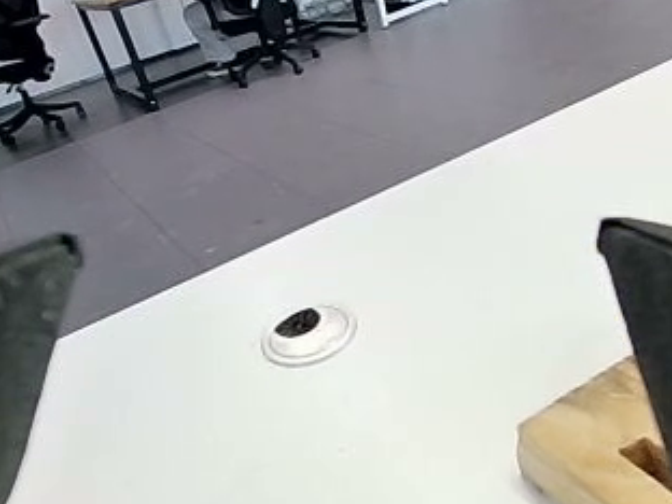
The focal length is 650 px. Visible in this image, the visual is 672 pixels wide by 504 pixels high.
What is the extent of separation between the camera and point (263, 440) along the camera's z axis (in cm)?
33.9

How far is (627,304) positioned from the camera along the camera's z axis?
0.303ft

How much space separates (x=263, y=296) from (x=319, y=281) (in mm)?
40

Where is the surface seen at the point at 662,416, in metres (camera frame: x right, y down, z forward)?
(0.040, 0.020, 0.086)

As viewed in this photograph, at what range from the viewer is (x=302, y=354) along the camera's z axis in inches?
15.36

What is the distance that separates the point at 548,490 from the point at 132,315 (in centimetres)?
30.6

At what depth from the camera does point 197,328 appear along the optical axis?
435 millimetres

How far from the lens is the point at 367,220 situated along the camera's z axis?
0.510 metres

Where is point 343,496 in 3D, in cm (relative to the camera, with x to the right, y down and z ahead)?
(0.3, 10.9, 29.8)

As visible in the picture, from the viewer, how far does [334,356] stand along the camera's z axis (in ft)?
1.260

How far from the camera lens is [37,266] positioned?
8.2cm

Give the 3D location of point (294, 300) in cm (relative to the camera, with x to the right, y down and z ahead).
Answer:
(-2.9, 3.2, 44.0)

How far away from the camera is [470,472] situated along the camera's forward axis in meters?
0.293

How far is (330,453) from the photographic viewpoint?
12.69 inches
